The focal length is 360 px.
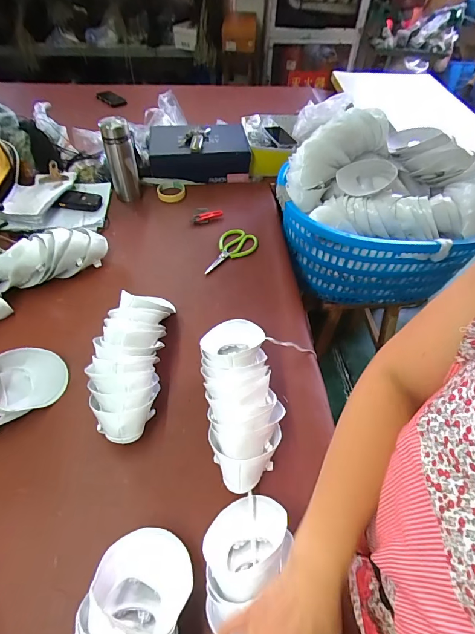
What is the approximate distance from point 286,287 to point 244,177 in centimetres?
48.1

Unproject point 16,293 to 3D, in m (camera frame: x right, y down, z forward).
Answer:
(-0.512, -0.055, 0.828)

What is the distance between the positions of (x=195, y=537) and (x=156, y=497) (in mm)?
90

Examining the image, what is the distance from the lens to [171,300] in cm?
84.3

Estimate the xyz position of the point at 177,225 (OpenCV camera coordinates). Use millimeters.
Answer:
(-169, -260, 1016)

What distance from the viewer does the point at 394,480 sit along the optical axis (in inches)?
12.08

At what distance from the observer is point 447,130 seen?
2010 mm

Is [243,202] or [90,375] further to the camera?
[243,202]

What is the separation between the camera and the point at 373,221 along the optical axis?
884 mm

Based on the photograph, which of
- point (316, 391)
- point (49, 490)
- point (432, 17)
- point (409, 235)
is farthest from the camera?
point (432, 17)

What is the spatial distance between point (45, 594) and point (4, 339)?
1.586ft

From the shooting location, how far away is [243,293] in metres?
0.88

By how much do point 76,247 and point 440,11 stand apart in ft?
7.61

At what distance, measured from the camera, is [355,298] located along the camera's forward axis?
105.3 centimetres

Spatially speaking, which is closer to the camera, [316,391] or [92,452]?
[92,452]

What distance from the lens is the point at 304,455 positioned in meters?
0.62

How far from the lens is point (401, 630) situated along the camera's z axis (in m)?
0.28

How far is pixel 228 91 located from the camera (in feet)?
5.29

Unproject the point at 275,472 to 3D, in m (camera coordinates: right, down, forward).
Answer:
(0.063, 0.256, 0.590)

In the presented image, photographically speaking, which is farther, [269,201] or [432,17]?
[432,17]

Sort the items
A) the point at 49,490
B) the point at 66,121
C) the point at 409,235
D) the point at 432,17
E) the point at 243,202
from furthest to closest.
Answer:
the point at 432,17, the point at 66,121, the point at 243,202, the point at 409,235, the point at 49,490

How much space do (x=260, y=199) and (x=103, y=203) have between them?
1.543ft

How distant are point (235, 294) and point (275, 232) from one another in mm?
259
